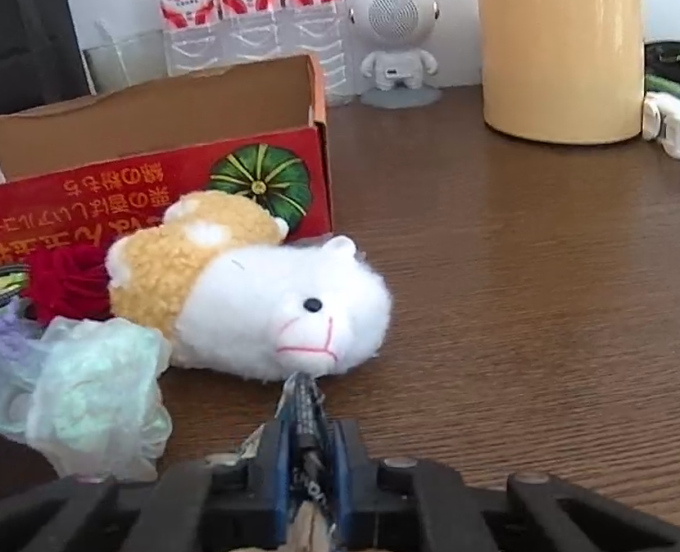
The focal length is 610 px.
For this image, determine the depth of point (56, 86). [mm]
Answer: about 555 mm
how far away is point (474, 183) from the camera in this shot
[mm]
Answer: about 408 mm
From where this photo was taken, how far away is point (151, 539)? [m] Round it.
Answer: about 0.07 m
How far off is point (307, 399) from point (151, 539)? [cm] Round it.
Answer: about 7 cm
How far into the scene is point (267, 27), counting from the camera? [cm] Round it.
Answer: about 57 cm
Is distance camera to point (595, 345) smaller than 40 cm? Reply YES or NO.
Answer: YES
